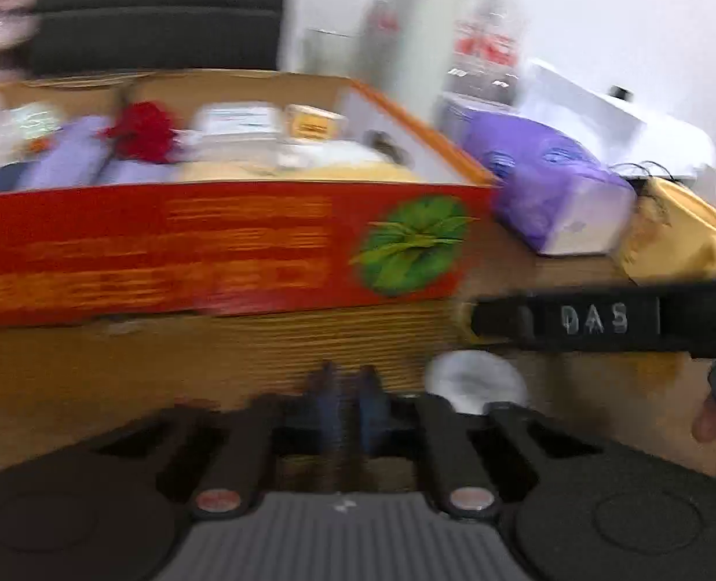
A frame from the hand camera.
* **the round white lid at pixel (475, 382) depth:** 18.0 cm.
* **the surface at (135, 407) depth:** 14.7 cm.
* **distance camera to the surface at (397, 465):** 15.3 cm.
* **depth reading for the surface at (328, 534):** 5.4 cm.
